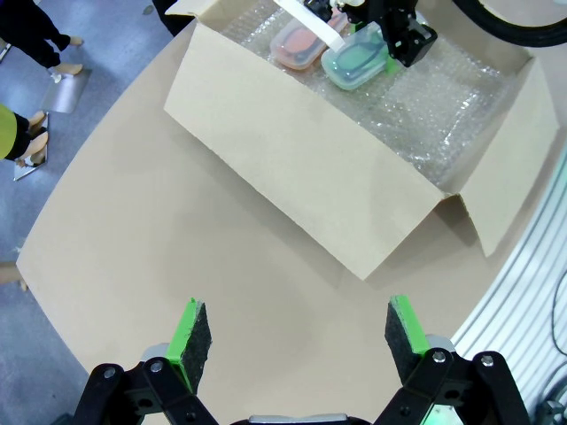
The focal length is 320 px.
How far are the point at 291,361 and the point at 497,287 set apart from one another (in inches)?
11.41

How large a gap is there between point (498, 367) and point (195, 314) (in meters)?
0.11

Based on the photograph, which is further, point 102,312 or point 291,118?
point 102,312

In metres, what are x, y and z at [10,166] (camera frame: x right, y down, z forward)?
(-1.827, -0.338, 1.569)

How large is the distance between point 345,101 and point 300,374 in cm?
35.6

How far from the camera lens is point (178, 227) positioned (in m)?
0.41

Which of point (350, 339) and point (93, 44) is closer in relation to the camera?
point (350, 339)

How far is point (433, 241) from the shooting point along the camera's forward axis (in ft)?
1.23

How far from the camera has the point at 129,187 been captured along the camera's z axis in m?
0.43

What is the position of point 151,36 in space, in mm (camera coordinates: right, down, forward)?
(-776, -1062, 1568)

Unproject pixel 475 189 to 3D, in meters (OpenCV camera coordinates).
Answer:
(0.190, -0.028, 0.278)

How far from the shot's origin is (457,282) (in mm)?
363

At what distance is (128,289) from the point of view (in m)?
0.41

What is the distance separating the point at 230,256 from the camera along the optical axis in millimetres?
401

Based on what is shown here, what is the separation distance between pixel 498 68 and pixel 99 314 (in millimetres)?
693

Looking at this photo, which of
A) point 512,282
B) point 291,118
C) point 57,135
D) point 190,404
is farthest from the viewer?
point 57,135

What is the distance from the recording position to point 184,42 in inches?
17.84

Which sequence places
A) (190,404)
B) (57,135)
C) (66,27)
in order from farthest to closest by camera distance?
(66,27) → (57,135) → (190,404)

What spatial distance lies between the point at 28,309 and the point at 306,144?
77.70 inches

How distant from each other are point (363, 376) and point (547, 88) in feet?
1.48

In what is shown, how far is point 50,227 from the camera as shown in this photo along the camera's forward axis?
1.454 ft

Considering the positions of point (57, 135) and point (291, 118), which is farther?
point (57, 135)

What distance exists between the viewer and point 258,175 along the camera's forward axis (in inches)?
14.46
